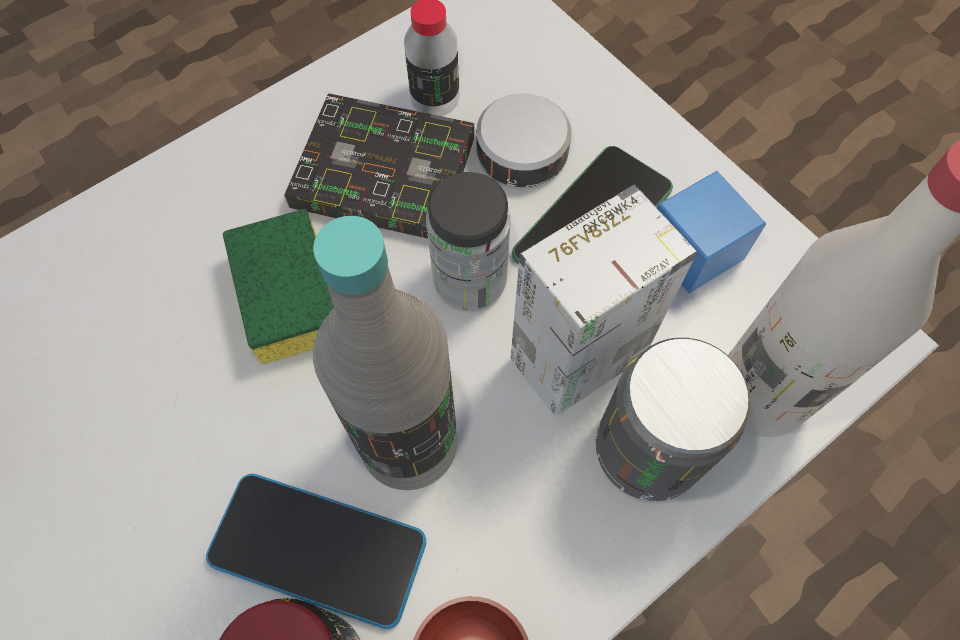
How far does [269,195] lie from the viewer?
0.701 metres

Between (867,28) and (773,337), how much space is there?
4.676 feet

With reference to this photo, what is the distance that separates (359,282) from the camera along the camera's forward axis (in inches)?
13.06

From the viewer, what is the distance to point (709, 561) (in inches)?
46.12

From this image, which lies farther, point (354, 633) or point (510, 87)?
point (510, 87)

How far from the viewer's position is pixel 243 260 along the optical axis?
2.062 feet

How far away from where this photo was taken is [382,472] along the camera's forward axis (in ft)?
1.796

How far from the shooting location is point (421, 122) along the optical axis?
70.8 cm

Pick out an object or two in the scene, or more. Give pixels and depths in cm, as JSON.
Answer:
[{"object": "box", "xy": [377, 163], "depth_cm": 68.9}, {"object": "jar", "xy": [672, 418], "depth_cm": 47.8}]

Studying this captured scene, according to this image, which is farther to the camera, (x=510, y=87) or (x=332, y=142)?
(x=510, y=87)

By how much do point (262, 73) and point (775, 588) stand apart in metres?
1.328

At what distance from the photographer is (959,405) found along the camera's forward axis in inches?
50.17

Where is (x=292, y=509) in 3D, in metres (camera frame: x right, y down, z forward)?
(-0.139, 0.140, 0.575)

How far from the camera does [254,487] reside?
582 millimetres

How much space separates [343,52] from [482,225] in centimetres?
32.9

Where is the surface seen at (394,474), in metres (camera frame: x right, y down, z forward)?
(-0.060, 0.108, 0.544)

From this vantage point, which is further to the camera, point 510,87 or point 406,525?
point 510,87

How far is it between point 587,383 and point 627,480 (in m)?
0.077
